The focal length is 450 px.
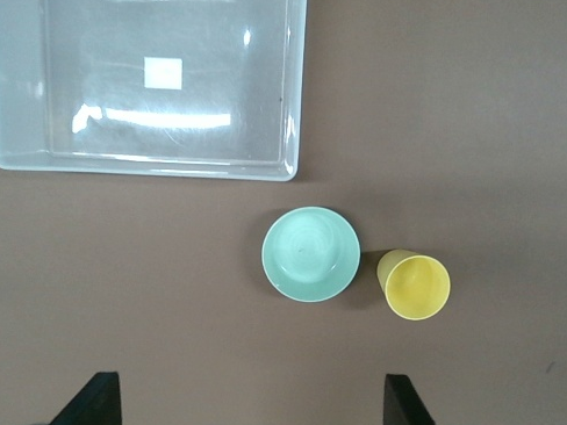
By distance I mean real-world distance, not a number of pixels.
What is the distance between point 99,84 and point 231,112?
0.17 meters

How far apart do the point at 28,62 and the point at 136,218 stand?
21.7 centimetres

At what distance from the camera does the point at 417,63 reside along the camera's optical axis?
56.3 cm

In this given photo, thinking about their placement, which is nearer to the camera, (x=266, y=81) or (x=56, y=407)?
(x=266, y=81)

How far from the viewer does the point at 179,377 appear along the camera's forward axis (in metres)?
0.61

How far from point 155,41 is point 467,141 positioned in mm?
408

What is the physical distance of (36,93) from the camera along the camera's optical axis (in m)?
0.54

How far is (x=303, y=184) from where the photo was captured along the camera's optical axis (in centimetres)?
57.9

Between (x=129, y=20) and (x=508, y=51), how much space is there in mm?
465

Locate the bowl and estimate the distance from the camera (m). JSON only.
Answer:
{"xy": [310, 253], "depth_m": 0.592}

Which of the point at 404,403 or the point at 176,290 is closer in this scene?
the point at 404,403

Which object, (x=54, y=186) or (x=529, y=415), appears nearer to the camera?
(x=54, y=186)

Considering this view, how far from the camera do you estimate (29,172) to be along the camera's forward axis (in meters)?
0.56

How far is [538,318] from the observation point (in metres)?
0.61

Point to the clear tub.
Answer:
(9,123)

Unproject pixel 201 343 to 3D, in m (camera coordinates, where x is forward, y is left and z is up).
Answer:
(0.603, 0.111, -0.178)

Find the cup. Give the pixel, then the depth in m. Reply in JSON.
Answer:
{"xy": [415, 285], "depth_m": 0.568}

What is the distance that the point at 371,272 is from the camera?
1.965 ft

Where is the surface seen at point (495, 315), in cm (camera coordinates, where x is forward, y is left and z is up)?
(61.2, -29.1, -14.1)

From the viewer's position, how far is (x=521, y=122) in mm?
577
